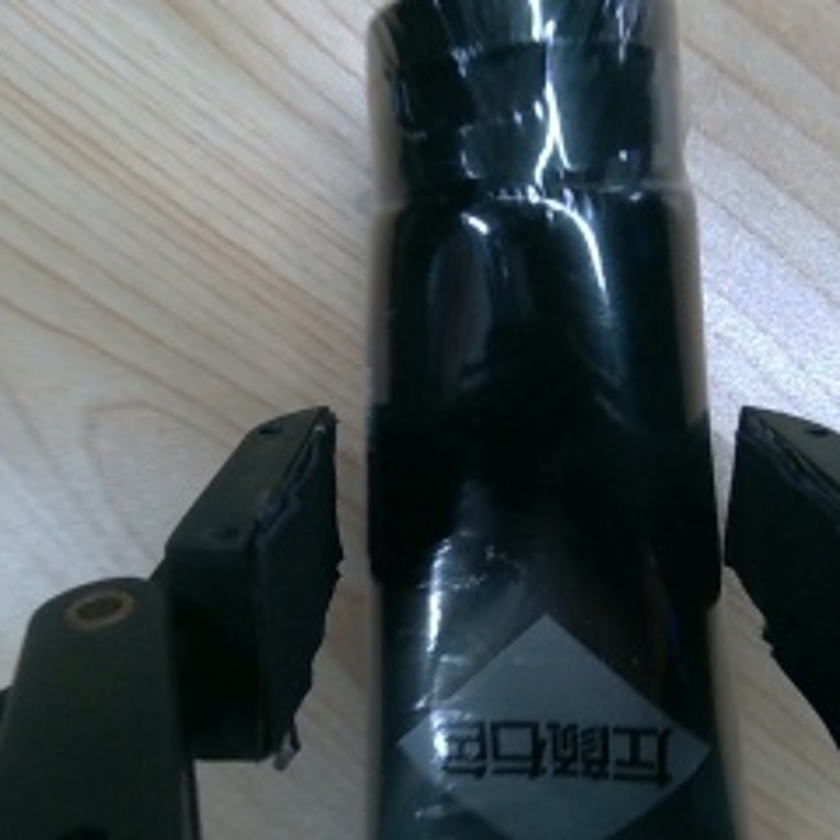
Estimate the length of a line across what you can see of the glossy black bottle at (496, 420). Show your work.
Actual span ~ 3.6 cm
Opposite edges: (369, 424), (705, 416)
Span in the image = sqrt((705 - 369)**2 + (424 - 416)**2) = 336 px
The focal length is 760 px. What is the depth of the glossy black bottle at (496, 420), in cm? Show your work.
Depth = focal length * actual span / span in the image = 760 * 3.6 / 336 = 8.1 cm
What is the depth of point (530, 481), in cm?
7.6
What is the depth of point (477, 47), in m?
0.074
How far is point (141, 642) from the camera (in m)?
0.061
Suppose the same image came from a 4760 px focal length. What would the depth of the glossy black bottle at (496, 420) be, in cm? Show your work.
Depth = focal length * actual span / span in the image = 4760 * 3.6 / 336 = 51.0 cm
